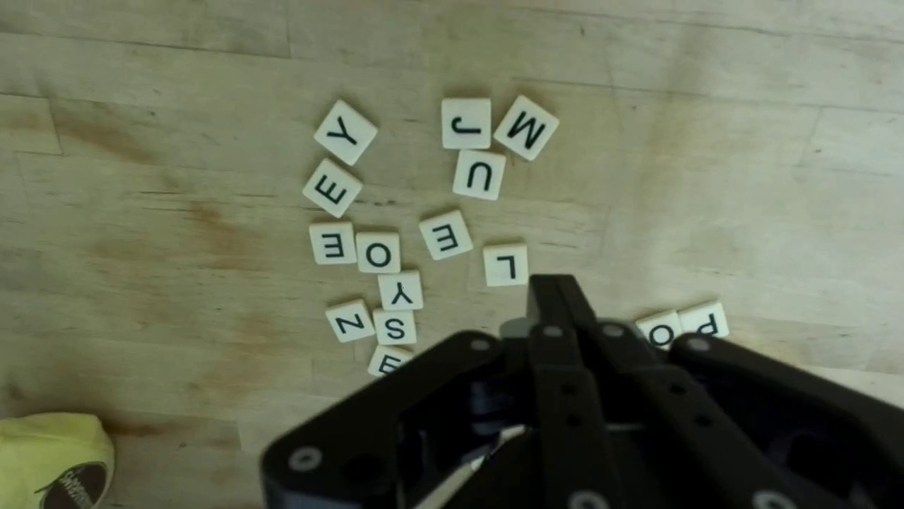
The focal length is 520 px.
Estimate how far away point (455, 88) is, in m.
0.20
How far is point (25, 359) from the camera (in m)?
0.27
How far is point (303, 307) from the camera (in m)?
0.24
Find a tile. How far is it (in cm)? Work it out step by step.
Location: (347, 131)
Opposite edges: (325, 118), (365, 148)
Size in the image = sqrt((365 - 325)^2 + (148 - 118)^2) = 50 px
Real size: about 1.9 cm
Distance = focal length * real size / size in the image = 520 * 1.9 / 50 = 19.8 cm
